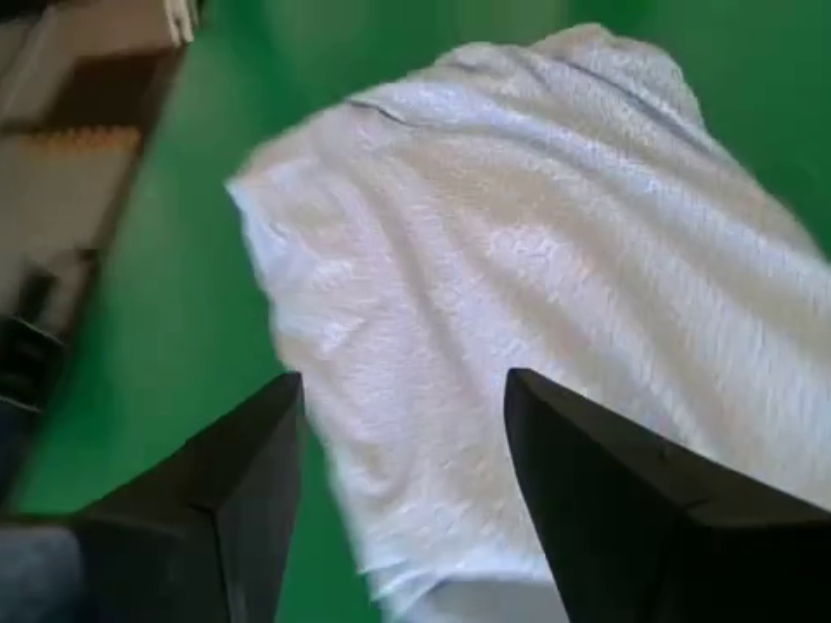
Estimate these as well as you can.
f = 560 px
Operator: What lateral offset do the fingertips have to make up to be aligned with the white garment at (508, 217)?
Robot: Estimate: 6.7 centimetres to the right.
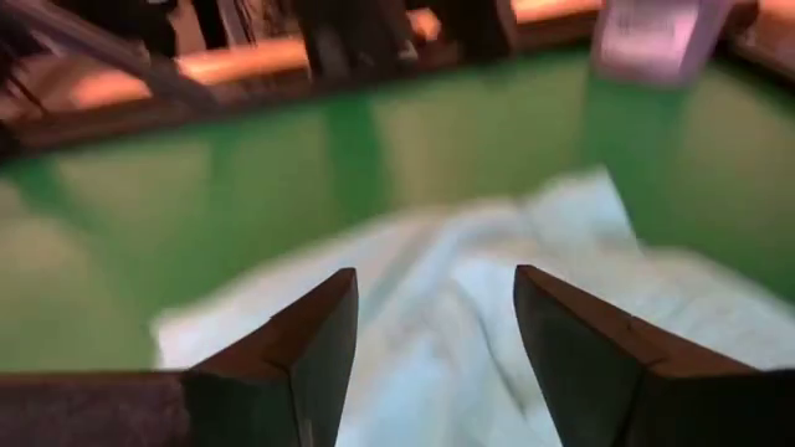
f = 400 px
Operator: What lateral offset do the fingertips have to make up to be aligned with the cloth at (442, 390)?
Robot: Estimate: 1.2 centimetres to the right.
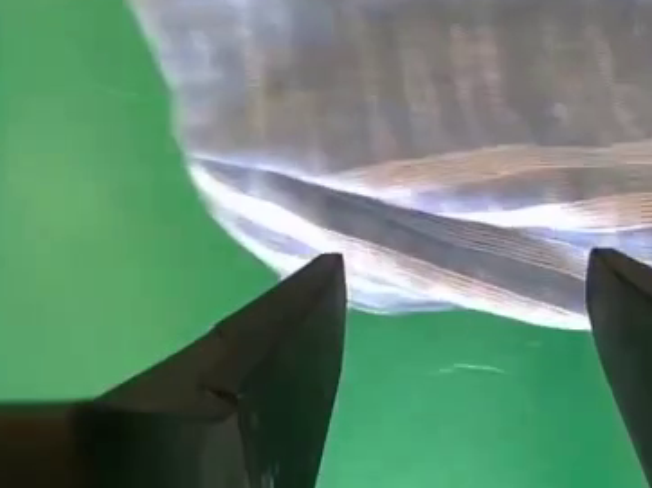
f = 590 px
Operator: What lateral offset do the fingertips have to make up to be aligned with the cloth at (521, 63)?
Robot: Estimate: 2.0 centimetres to the right.
